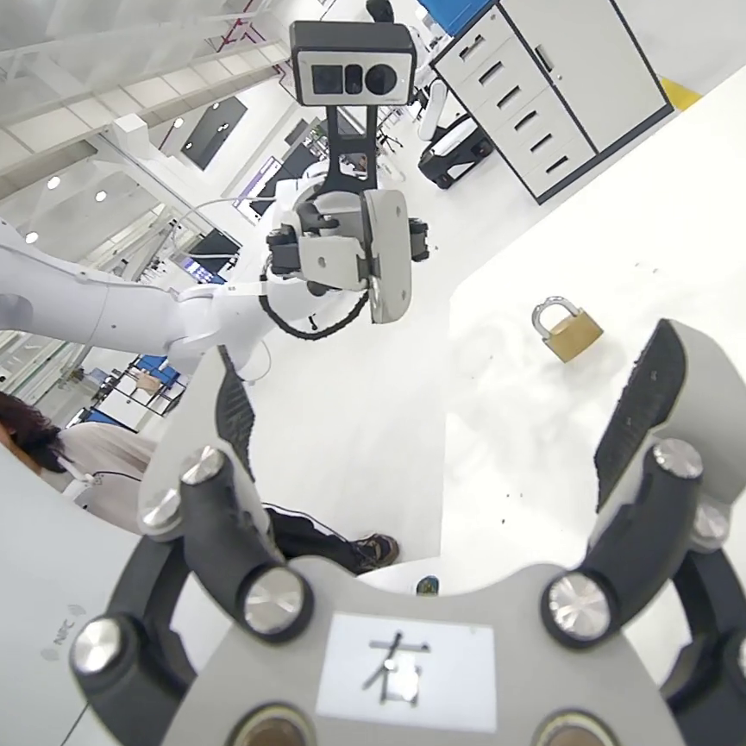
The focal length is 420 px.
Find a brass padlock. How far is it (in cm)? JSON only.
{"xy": [577, 332], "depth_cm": 35.4}
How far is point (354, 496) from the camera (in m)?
1.882
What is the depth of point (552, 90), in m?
1.782
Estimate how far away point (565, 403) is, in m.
0.340
